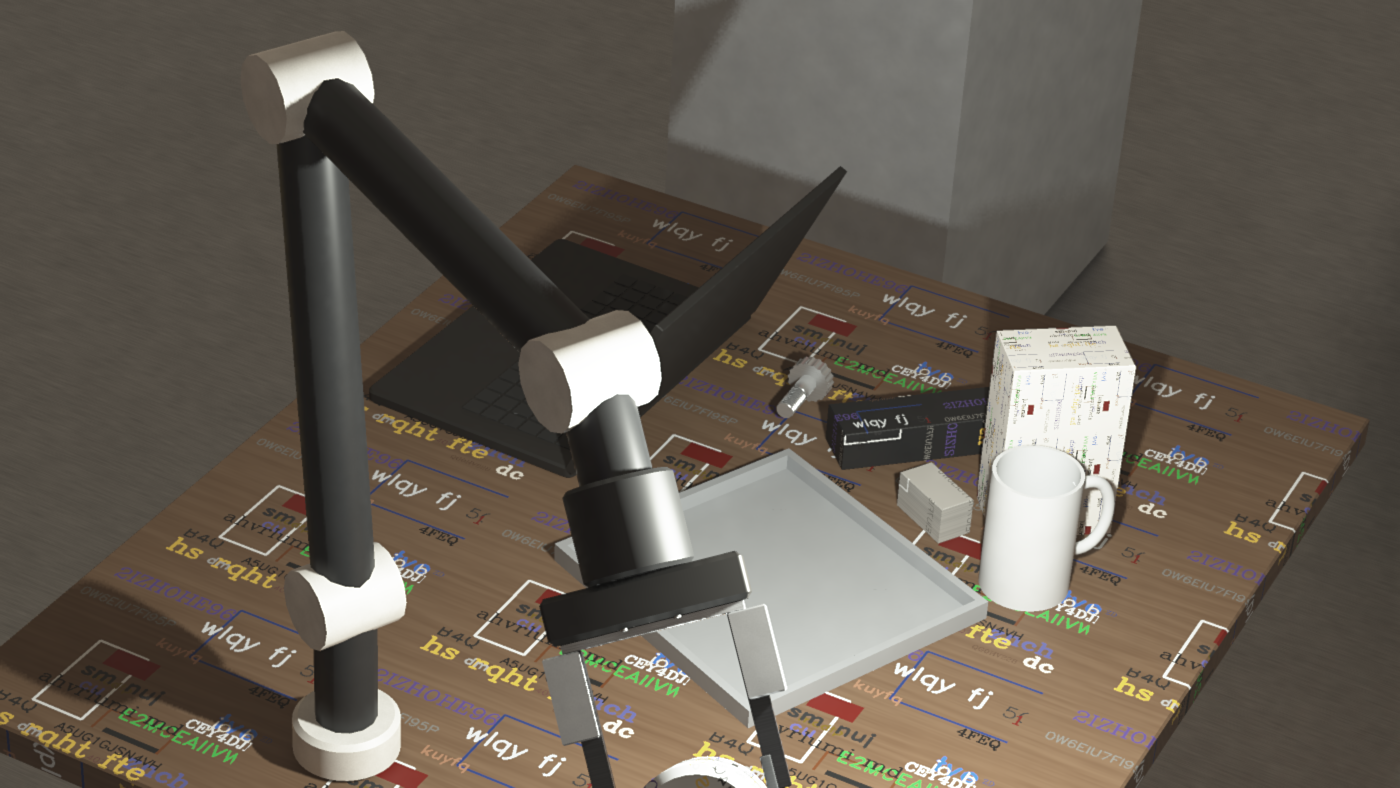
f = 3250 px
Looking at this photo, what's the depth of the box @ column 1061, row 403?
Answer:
Close to 2.62 m.
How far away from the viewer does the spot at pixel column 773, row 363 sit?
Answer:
Roughly 2.89 m from the viewpoint.
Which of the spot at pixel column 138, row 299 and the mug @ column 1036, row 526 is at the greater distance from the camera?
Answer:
The spot at pixel column 138, row 299 is the farther one.
